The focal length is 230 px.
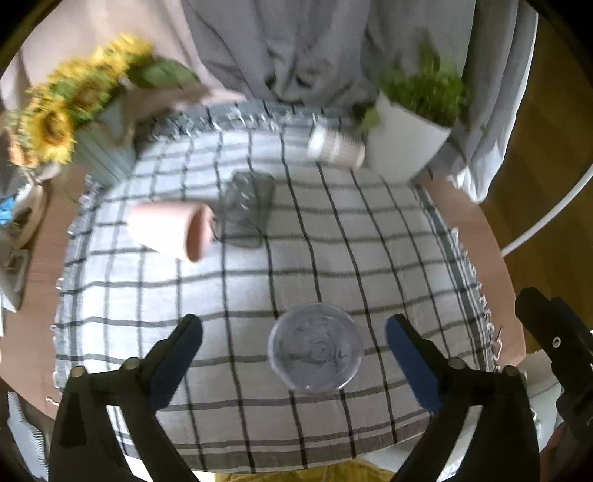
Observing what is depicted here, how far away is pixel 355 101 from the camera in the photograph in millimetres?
421

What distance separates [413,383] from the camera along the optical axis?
7.2cm

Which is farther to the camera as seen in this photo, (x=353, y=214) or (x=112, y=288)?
(x=353, y=214)

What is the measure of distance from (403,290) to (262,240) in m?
0.206

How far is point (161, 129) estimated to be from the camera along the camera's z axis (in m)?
0.368

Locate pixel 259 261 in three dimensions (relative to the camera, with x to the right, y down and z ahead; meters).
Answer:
(-0.044, 0.012, 0.288)

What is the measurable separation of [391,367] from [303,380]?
0.566 feet

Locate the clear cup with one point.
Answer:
[315,347]

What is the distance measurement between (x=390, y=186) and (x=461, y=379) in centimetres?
38.7

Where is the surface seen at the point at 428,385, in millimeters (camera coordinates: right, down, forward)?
(49, 49, 62)

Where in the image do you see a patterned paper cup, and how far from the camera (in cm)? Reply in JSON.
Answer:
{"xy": [335, 148], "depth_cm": 34.2}

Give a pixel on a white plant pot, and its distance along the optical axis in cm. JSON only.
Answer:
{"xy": [404, 145], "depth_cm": 30.6}

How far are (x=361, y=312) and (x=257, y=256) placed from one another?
0.494 feet

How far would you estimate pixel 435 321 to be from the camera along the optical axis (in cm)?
27.3

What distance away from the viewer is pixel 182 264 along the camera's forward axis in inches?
10.72

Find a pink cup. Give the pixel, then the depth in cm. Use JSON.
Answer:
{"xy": [171, 230], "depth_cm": 22.4}

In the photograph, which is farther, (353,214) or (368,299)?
(353,214)

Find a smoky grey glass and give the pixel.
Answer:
[247, 208]

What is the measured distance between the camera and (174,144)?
379 mm

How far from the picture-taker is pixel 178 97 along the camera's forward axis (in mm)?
359

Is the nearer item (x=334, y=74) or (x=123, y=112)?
(x=123, y=112)

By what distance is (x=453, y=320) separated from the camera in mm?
275

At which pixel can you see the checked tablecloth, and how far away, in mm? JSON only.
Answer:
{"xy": [389, 260], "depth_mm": 311}
